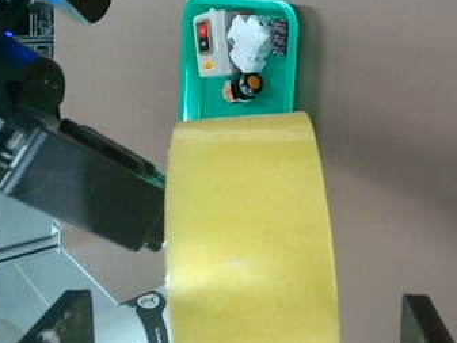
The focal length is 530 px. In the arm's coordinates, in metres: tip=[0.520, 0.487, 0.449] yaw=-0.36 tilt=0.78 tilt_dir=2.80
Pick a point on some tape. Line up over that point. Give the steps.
Tape: pixel (250, 262)
Spot straight below the gripper: (252, 305)
Gap right in the picture ~ 0.010 m
Gap up in the picture ~ 0.021 m
Picture right, in the arm's axes = (cos(yaw), sin(yaw)) = (cos(-0.36), sin(-0.36)) = (0.936, -0.352)
Picture up, in the arm's axes = (-sin(yaw), cos(yaw)) = (0.352, 0.936)
Move = gap right * picture right + gap up * picture up = 0.010 * (0.936, -0.352) + 0.021 * (0.352, 0.936) = (0.017, 0.016) m
New position = tip + move = (0.520, 0.487) + (0.017, 0.016) = (0.537, 0.503) m
Distance to move = sqrt(0.017**2 + 0.016**2) = 0.023 m
Lined up to begin with (within 0.02 m)? 0.023 >= 0.02, so no
